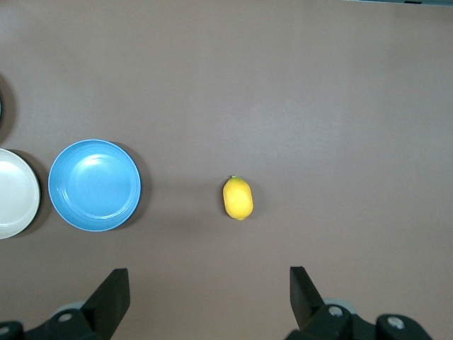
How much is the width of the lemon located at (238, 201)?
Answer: Roughly 5.7 centimeters.
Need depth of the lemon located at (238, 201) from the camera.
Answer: Somewhere near 54.0 centimeters.
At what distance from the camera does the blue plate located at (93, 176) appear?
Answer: 59.5 centimeters from the camera.
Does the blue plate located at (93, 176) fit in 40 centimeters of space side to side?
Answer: Yes.
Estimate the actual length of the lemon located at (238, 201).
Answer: About 9.2 centimeters.
